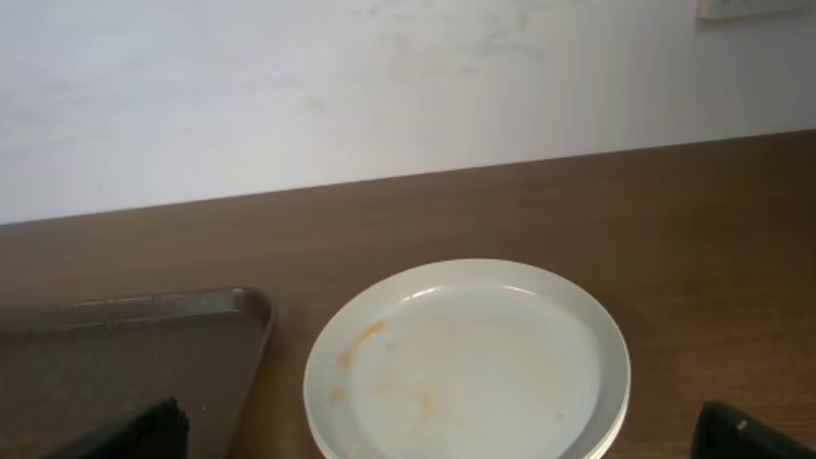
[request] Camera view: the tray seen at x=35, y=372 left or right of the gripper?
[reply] Left.
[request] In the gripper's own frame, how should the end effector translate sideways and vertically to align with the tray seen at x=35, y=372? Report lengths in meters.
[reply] Left: 0.288 m; down: 0.177 m.
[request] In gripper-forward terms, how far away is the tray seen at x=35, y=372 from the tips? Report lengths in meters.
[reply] 0.226 m.
